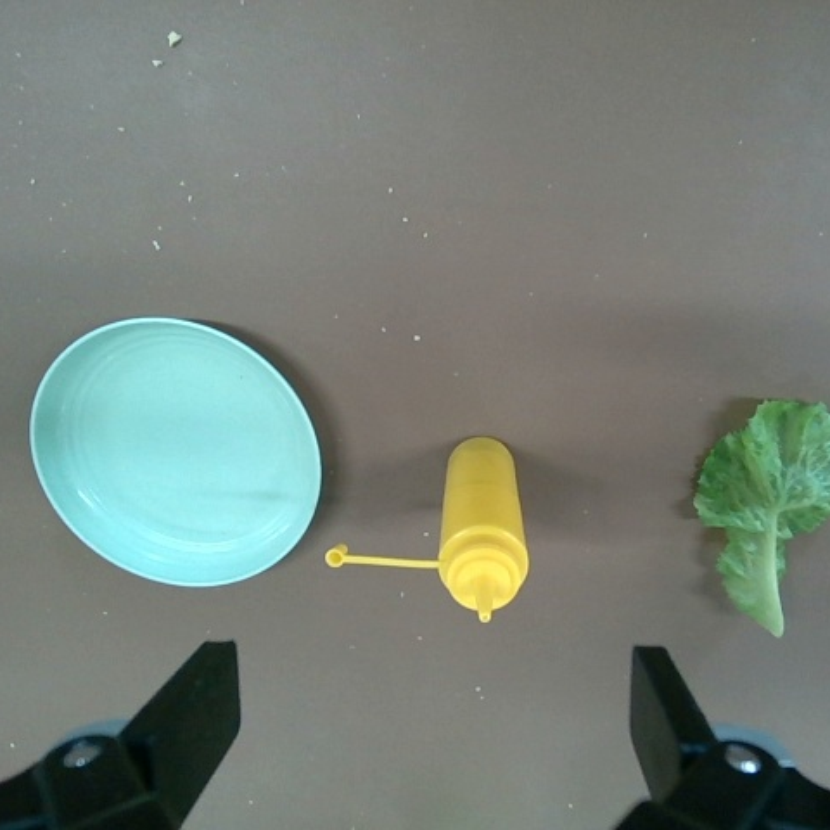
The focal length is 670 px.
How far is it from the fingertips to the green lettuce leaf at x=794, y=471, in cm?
Approximately 37.2 cm.
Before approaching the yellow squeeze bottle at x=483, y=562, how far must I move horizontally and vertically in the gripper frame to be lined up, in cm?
The alignment correction needed for the yellow squeeze bottle at x=483, y=562 in the gripper's frame is 1.1 cm to the right and 3.3 cm down.
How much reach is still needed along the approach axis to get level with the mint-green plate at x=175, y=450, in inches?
About 12.4 in along the axis.
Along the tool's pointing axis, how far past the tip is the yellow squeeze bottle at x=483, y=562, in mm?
170 mm.
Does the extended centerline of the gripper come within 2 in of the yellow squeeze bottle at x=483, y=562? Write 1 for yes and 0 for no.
1
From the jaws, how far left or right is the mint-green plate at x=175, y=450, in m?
0.207 m to the left to line up with the mint-green plate at x=175, y=450.
